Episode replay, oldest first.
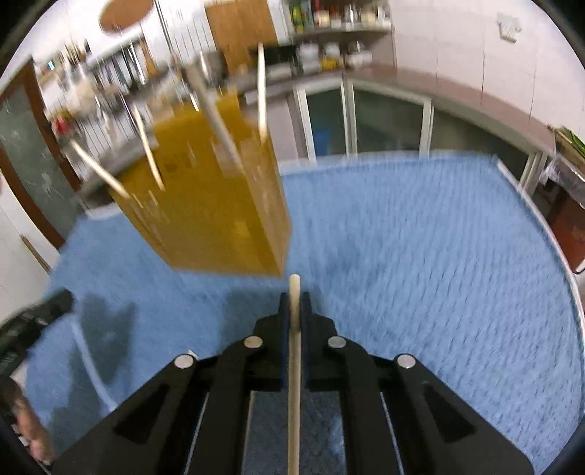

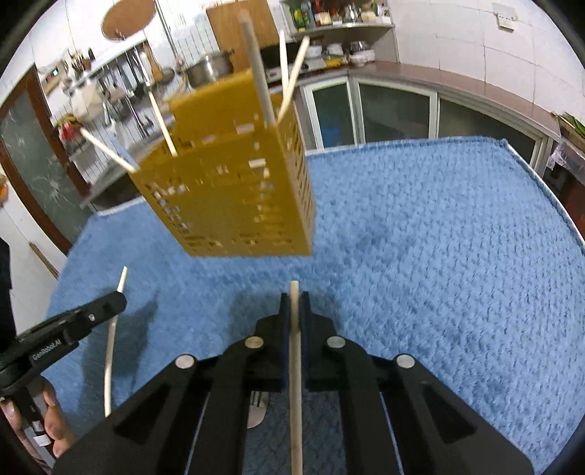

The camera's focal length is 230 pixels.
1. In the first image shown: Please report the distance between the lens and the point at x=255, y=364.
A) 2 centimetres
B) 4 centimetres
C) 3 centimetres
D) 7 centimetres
D)
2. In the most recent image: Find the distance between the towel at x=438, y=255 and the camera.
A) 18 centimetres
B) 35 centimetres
A)
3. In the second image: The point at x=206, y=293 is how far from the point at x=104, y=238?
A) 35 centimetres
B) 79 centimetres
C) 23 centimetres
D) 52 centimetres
A)
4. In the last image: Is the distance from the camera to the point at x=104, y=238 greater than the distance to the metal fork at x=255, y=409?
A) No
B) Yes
B)
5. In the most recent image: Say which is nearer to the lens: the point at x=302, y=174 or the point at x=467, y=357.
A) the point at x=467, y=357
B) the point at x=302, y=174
A)
